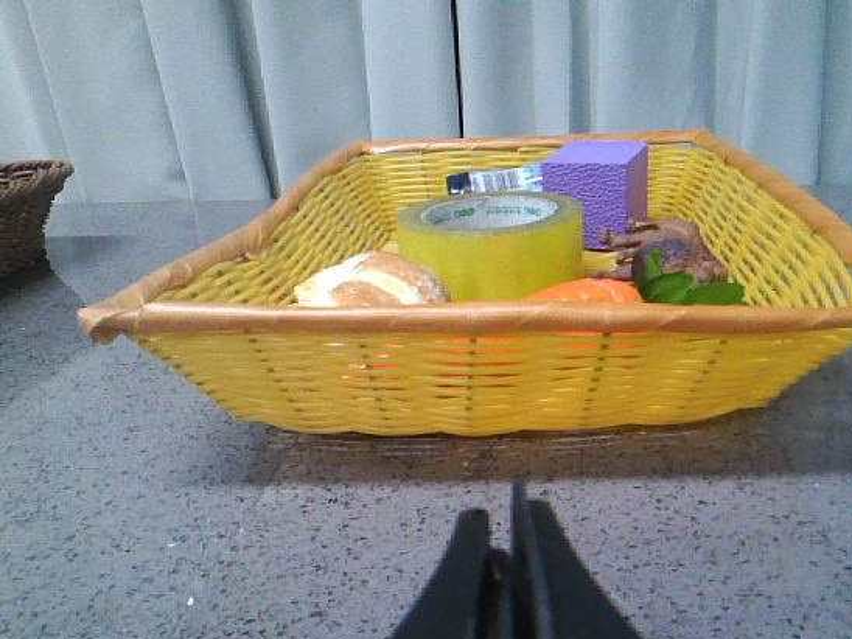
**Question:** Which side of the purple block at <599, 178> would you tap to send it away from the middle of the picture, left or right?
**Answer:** Left

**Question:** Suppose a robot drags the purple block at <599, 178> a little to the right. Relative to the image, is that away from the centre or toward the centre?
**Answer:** Away from the centre

